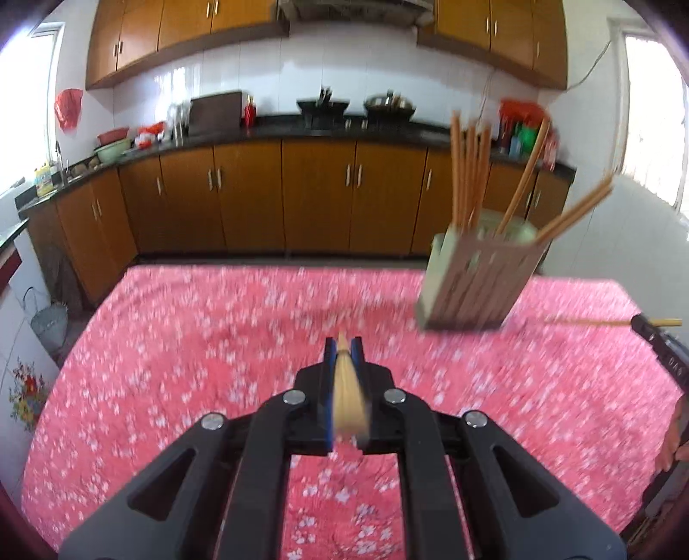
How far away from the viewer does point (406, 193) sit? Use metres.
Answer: 1.375 metres
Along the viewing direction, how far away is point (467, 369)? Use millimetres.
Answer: 273 millimetres
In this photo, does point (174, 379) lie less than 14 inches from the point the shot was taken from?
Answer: yep
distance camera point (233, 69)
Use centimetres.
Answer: 131.0 centimetres
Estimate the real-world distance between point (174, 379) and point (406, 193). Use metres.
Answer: 1.393 metres
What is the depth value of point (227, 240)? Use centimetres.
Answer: 149.9 centimetres
